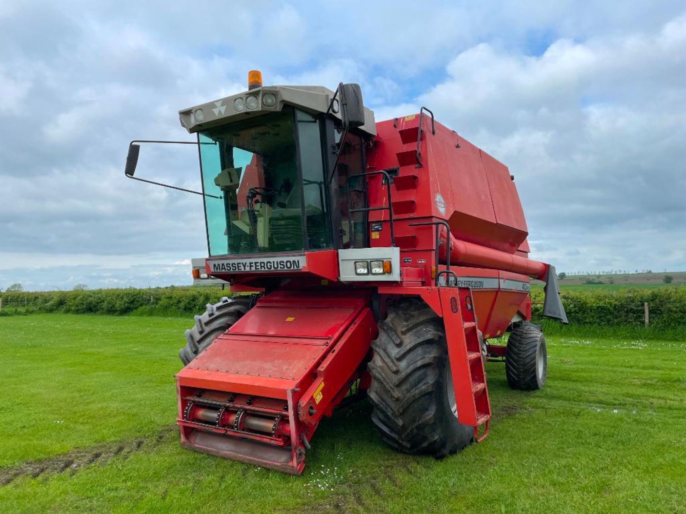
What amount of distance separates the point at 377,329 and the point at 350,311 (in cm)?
35

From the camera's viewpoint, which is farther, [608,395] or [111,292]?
[111,292]

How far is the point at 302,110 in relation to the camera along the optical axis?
5.07 metres

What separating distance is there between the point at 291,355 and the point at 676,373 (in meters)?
7.55

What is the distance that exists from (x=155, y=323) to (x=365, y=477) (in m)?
20.7

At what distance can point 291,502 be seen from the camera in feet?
12.9

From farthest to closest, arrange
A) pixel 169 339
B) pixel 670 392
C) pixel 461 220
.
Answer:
pixel 169 339 > pixel 670 392 > pixel 461 220

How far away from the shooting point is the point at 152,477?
4445mm

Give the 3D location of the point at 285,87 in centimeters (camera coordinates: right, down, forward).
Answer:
(-52, -154, 488)

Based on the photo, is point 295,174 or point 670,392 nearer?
point 295,174

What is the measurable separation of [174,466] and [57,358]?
906 centimetres

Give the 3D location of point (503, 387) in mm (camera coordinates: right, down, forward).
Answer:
(2473, 2015, 8297)

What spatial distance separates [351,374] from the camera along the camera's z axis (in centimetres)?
500

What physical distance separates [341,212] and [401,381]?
5.85 ft

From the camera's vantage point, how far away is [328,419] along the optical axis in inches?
245

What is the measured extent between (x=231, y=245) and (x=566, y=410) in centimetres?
453

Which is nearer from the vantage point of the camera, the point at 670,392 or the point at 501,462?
the point at 501,462

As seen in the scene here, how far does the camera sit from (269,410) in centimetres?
432

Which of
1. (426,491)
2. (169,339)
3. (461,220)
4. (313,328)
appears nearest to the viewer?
(426,491)

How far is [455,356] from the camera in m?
4.67

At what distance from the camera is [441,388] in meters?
4.66

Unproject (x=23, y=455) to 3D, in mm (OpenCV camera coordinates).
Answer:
(-3004, 1874, 5059)

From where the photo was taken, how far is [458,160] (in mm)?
6699
